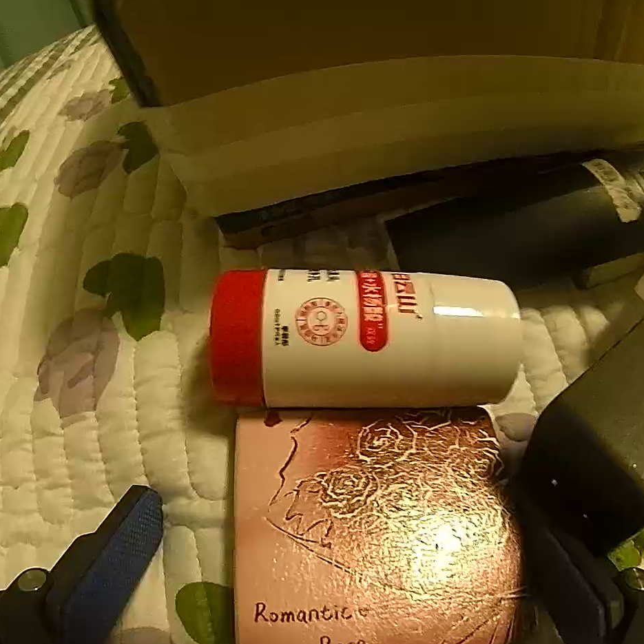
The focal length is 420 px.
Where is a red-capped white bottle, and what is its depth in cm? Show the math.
Location: (365, 337)
Opposite edges: (364, 407), (365, 271)
Size in pixels = √((365 - 364)² + (407 - 271)²) = 136 px
True size ≈ 3.3 cm
Distance = focal length · true size / size in pixels = 420 · 3.3 / 136 = 10.2 cm
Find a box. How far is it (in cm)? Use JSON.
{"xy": [406, 38], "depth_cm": 8.2}
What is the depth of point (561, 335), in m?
0.12
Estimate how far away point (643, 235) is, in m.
0.11
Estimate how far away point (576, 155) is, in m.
0.13
